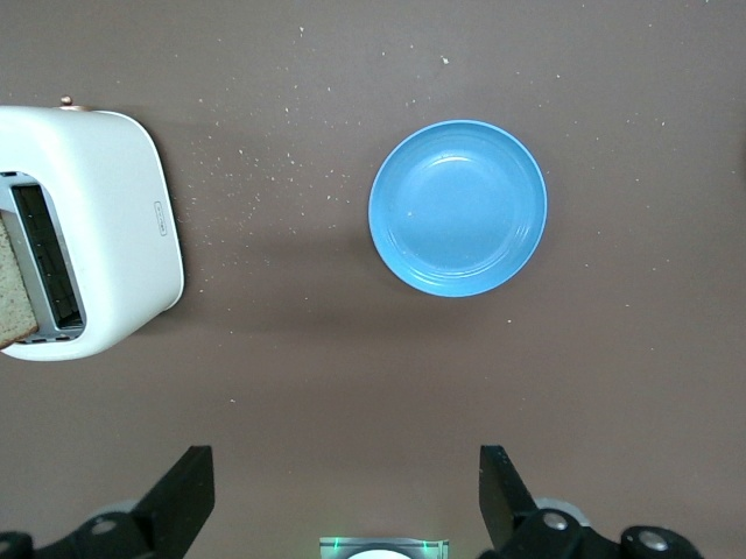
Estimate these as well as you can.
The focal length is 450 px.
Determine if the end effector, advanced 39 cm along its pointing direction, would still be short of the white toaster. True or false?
false
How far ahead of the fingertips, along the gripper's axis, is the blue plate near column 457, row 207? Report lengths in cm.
36.5 cm
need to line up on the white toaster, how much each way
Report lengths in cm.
left 22.9 cm and up 9.6 cm
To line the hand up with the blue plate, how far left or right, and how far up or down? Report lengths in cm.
right 10.2 cm and up 11.9 cm
